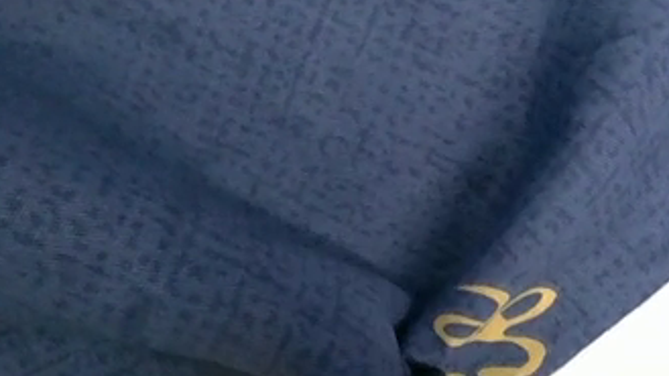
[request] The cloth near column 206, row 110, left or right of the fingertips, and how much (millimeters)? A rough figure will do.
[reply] Roughly 31 millimeters to the left.
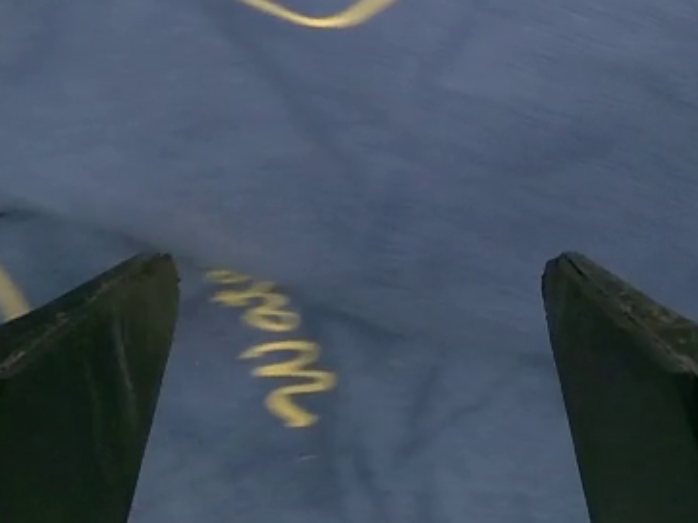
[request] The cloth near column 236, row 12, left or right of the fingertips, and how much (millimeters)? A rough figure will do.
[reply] Roughly 51 millimeters to the left.
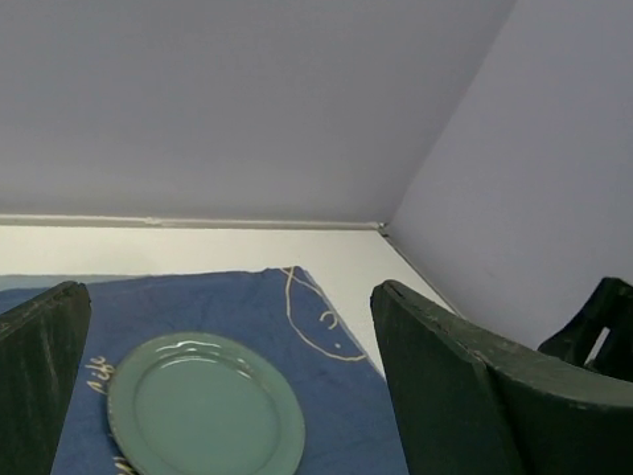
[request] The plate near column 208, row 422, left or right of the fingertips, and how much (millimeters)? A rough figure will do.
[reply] Roughly 40 millimeters to the left.
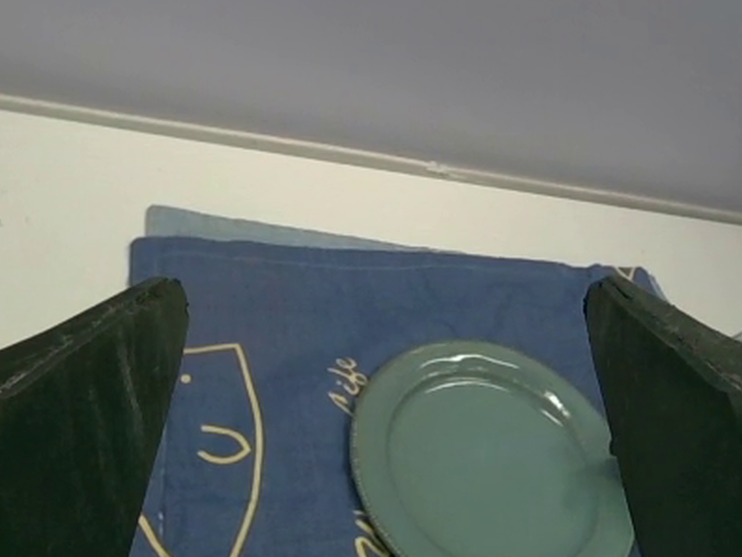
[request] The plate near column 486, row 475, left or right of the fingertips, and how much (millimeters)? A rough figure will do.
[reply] Roughly 59 millimeters to the right.
